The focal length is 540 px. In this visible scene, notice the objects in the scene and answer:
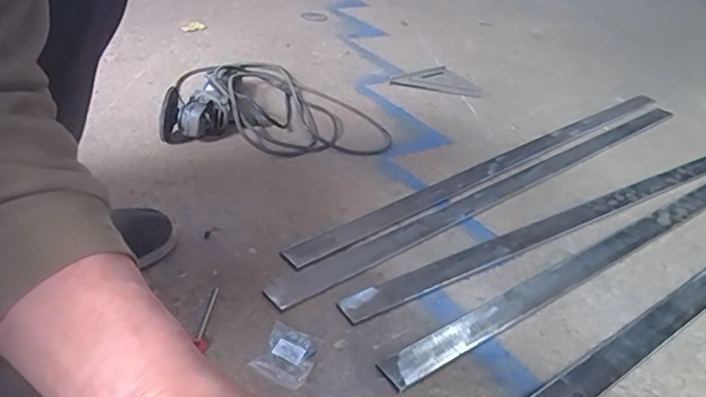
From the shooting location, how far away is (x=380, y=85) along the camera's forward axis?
1.271 metres

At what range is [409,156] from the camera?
3.251 feet

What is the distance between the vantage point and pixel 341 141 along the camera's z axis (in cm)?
100.4

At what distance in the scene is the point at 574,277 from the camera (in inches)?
28.23

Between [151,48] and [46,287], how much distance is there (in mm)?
1213

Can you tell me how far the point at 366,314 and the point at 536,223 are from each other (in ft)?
1.156

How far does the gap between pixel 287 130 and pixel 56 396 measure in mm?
811

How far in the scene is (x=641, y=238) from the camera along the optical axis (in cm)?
82.7

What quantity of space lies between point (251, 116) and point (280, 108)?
5.21 inches

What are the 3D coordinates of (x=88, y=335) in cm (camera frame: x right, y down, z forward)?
(-11.6, 6.0, 23.6)

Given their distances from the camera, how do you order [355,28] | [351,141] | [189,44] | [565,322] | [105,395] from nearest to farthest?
[105,395] → [565,322] → [351,141] → [189,44] → [355,28]

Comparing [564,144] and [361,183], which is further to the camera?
[564,144]

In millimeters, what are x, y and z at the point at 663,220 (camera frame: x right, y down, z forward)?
(506, 37, 877)

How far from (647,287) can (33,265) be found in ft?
2.456

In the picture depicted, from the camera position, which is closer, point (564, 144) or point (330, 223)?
point (330, 223)

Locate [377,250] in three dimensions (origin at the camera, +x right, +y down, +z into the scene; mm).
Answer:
(33, 70, 729)

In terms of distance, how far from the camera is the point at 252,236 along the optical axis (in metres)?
0.743

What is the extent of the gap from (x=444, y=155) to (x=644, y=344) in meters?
0.476

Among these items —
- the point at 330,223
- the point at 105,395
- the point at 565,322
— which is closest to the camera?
the point at 105,395

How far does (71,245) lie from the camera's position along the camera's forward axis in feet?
0.869

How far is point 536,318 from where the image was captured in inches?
26.08

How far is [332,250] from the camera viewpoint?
72.6cm

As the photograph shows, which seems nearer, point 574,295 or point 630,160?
point 574,295
